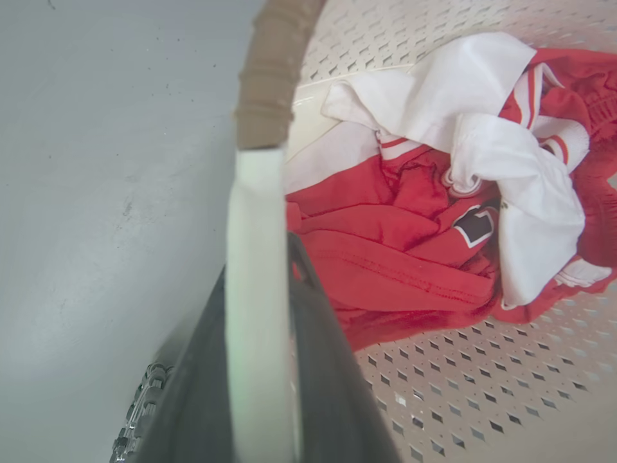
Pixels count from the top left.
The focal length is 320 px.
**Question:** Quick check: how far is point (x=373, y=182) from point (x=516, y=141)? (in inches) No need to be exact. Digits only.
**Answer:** 4

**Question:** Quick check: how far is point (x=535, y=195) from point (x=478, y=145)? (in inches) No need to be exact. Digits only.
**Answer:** 2

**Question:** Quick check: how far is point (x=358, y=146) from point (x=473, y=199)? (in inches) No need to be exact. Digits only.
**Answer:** 4

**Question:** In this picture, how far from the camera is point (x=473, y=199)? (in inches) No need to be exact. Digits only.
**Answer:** 9

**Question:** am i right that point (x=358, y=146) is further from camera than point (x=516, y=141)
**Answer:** Yes.

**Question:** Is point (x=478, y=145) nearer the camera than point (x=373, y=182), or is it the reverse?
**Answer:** point (x=478, y=145)

